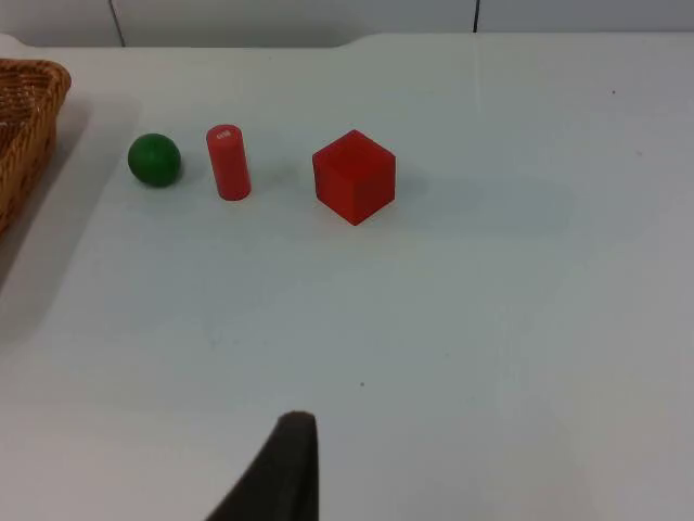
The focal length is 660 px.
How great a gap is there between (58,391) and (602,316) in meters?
0.384

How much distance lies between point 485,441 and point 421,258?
0.160 m

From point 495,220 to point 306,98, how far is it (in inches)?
9.73

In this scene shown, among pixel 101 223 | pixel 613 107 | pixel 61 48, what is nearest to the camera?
pixel 101 223

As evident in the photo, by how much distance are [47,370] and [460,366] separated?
0.288 m

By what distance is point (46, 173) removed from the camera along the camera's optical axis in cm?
60.8

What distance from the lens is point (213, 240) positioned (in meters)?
0.544

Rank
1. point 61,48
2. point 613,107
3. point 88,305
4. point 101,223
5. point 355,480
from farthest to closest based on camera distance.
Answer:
point 61,48 > point 613,107 > point 101,223 > point 88,305 > point 355,480

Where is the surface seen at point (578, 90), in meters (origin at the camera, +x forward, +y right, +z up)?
(0.665, 0.232, 0.188)

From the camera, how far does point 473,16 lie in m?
0.749

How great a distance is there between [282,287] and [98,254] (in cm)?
15.6

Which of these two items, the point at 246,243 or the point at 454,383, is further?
the point at 246,243

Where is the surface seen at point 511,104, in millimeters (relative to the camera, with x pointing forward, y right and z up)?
(654, 163, 172)

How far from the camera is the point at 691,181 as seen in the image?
57.0 cm

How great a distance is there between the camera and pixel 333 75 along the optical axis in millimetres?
700

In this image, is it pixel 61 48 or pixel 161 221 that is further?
pixel 61 48

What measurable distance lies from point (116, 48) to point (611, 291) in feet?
1.930

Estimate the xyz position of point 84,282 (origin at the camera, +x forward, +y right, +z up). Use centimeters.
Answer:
(51.9, -20.4, -0.3)

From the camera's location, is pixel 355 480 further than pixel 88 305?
No

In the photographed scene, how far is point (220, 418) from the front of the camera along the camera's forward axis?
43.5cm

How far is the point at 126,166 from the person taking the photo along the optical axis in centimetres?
61.1

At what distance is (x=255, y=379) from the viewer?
454 millimetres

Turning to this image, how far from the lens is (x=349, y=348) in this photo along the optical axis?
468mm
